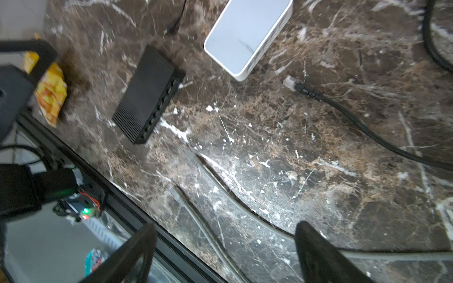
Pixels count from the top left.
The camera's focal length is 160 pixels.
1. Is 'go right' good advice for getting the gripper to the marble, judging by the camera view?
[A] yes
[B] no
[A] yes
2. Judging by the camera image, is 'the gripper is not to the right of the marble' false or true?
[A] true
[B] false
[A] true
